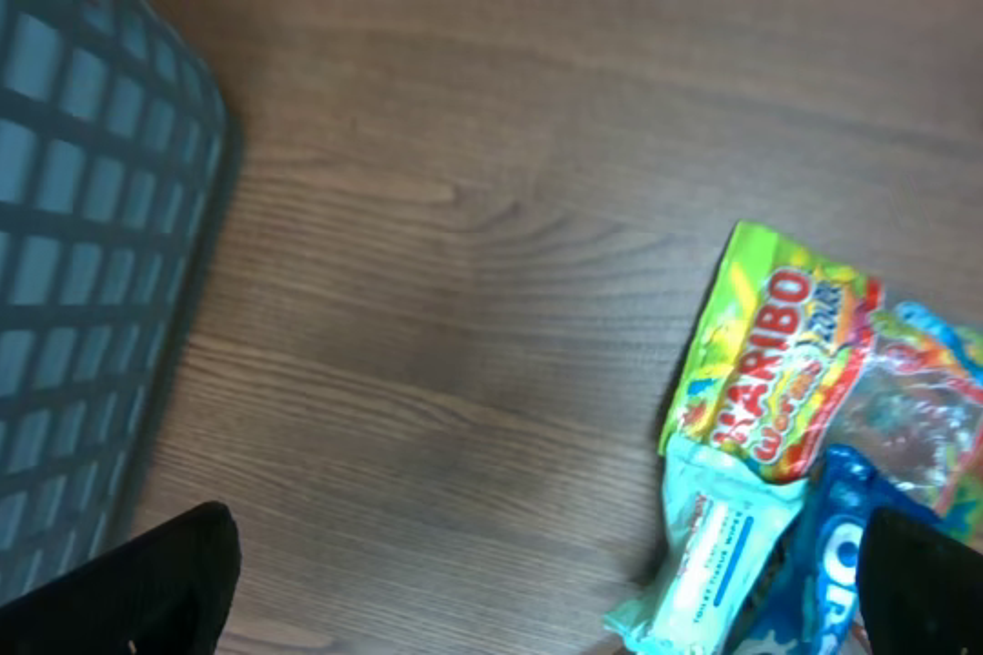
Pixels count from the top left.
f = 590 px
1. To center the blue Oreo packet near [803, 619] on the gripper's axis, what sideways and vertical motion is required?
right: 0.134 metres and down: 0.193 metres
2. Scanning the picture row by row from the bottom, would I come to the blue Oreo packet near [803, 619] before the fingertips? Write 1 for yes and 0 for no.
1
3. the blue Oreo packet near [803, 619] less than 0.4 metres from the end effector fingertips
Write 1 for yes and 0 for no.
1
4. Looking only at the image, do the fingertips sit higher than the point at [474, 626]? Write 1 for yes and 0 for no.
1
